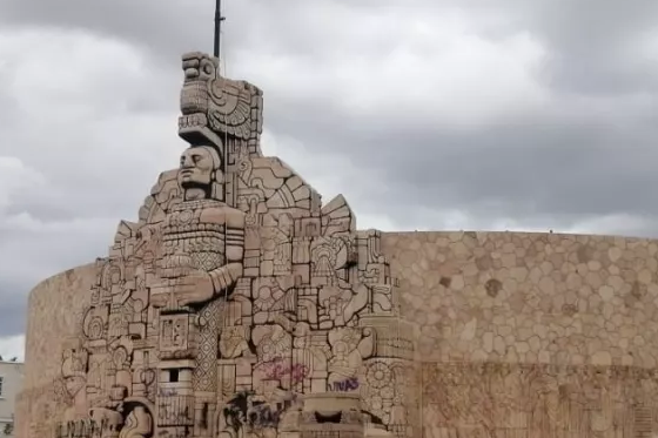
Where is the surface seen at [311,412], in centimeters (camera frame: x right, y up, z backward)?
(-19, -216, -1311)

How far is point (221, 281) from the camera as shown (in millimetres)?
19594

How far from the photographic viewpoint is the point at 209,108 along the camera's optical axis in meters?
20.6

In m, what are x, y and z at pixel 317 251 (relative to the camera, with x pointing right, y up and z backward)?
(-0.19, -0.55, -19.63)

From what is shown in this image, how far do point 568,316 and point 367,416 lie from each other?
13.3 ft

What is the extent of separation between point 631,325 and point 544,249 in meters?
1.98

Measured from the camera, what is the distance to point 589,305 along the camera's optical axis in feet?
66.4

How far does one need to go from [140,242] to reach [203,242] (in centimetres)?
160

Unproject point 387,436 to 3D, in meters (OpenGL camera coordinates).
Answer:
(0.87, -3.26, -17.66)

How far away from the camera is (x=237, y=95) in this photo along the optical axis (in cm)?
2098

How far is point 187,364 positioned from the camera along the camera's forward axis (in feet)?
63.7

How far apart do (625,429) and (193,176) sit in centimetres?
845

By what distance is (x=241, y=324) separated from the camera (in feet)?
64.3

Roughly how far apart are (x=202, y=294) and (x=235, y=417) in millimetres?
2099

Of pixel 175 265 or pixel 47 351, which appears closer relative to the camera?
pixel 175 265

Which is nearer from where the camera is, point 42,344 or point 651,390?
point 651,390

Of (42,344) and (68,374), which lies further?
(42,344)

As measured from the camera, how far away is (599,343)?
20.1 metres

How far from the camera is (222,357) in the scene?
64.1 ft

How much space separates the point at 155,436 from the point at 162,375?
1011 mm

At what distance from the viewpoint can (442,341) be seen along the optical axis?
19.8m
